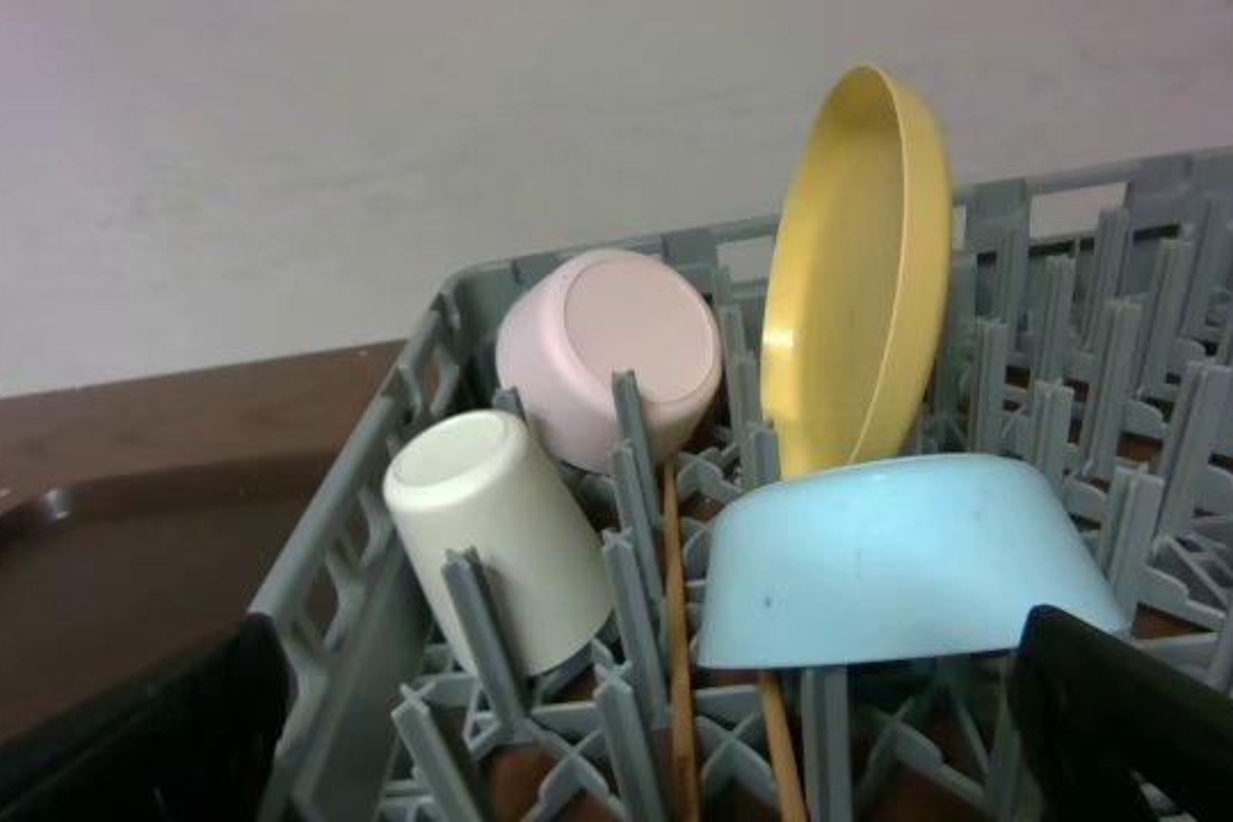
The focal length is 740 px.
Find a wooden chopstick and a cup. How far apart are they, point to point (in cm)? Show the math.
Wooden chopstick: at (683, 740), depth ~ 24.6 cm
Cup: at (476, 494), depth ~ 25.1 cm
Difference in the image plane ~ 10.8 cm
Depth difference = 25.1 - 24.6 = 0.5 cm
Total distance = sqrt(difference in the image plane**2 + depth difference**2) = sqrt(10.8**2 + 0.5**2) = 10.8 cm
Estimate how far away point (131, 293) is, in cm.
62.0
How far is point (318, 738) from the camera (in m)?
0.229
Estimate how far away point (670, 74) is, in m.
0.526
